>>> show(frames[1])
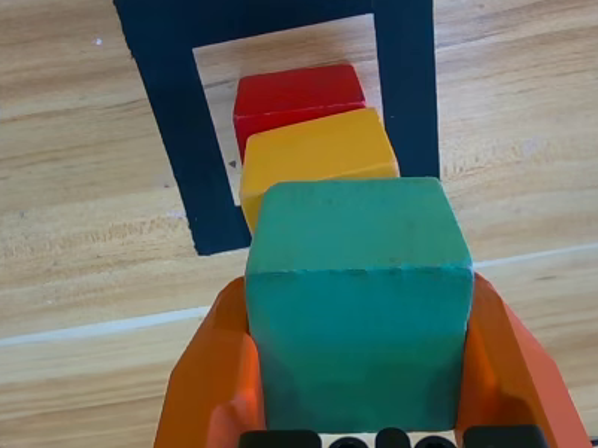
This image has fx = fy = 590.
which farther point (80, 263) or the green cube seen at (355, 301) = Point (80, 263)
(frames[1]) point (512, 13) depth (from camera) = 200 mm
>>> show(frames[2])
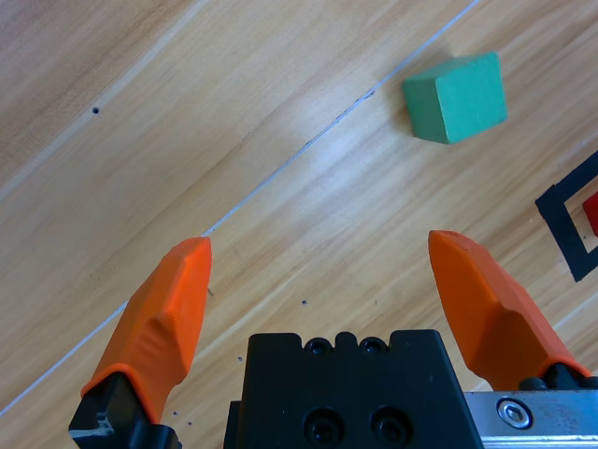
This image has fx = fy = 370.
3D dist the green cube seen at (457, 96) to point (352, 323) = 180 mm
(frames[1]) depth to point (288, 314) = 107 mm
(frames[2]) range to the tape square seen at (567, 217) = 303 mm
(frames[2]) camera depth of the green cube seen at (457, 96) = 207 mm
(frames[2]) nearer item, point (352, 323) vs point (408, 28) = Point (408, 28)
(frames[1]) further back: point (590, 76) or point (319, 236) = Point (590, 76)
